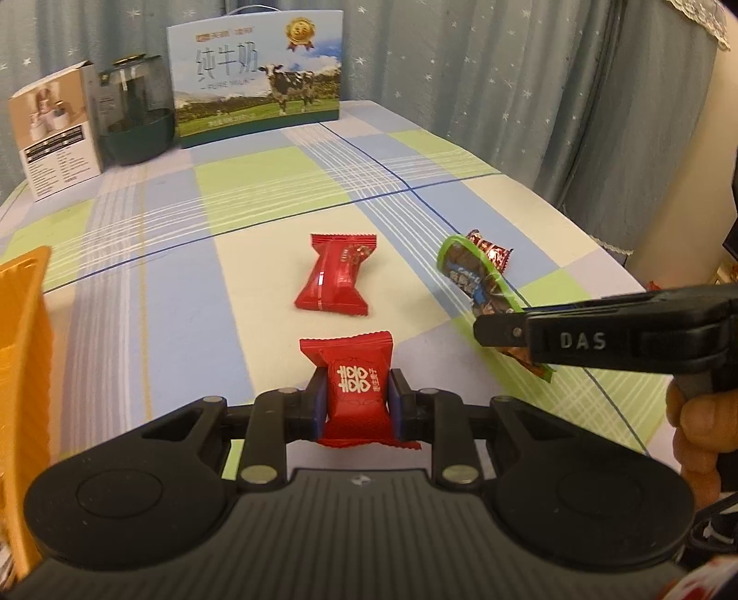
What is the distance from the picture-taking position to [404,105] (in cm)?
80.0

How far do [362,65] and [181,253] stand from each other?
64.1cm

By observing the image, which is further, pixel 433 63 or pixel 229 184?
pixel 433 63

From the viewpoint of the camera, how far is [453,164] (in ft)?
1.446

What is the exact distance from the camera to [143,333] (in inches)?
8.47

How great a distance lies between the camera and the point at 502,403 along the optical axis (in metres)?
0.091

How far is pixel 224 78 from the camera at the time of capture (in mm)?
412

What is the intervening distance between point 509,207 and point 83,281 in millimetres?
462

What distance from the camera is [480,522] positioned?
46 mm

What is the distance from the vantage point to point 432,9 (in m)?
0.610

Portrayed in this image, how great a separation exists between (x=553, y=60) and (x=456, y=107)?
1.267 ft

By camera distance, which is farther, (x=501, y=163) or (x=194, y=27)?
(x=501, y=163)

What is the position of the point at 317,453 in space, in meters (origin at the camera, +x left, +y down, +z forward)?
(0.024, 0.088, 0.172)

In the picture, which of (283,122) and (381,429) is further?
(283,122)

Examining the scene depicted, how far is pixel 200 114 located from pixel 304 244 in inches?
12.82

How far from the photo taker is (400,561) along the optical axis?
4.0 cm

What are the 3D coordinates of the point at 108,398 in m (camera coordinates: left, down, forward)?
(0.167, 0.070, 0.175)

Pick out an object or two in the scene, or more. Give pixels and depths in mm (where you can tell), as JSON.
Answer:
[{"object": "milk carton box", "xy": [258, 79], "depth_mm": 438}, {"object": "white box", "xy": [56, 139]}, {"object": "checked tablecloth", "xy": [185, 286], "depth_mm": 251}, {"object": "orange ribbed basket", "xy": [23, 369]}, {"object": "snack packet", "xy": [475, 277], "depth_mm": 213}, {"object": "dark jar", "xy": [134, 120], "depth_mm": 376}]
